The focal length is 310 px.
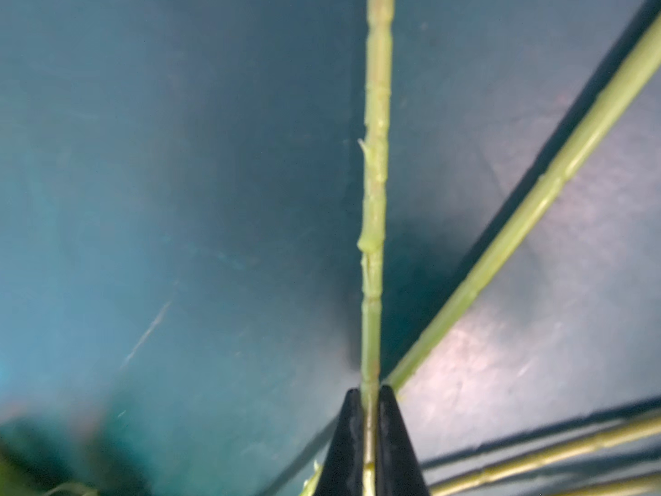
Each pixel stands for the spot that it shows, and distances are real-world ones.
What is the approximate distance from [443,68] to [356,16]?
2.2 cm

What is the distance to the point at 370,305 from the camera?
0.09 metres

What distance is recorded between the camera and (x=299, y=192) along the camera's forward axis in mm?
86

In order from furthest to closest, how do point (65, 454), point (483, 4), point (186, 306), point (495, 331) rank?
point (65, 454) > point (186, 306) > point (495, 331) > point (483, 4)

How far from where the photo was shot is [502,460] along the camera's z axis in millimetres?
98

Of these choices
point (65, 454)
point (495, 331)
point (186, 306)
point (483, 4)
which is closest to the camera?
point (483, 4)

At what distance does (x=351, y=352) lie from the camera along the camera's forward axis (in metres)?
0.10

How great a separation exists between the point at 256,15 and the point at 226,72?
0.01 metres

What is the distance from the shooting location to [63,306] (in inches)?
5.42

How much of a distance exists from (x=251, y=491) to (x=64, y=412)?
101 millimetres

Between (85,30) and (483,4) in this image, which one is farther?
(85,30)

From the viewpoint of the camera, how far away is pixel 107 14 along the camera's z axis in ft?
0.28

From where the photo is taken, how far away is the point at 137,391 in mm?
146

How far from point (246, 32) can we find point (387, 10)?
35mm

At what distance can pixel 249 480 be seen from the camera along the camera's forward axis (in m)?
0.15

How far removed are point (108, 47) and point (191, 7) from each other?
28 millimetres

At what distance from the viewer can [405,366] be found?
0.10m

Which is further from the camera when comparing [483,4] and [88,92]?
[88,92]

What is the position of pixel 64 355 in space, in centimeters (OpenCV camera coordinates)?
(-11.6, 4.4, 15.1)

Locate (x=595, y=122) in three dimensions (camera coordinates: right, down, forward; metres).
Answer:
(0.056, -0.025, 0.058)

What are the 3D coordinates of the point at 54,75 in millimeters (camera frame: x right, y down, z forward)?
(-80, -47, 97)

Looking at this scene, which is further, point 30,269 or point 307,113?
point 30,269

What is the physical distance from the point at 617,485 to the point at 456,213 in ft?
0.31
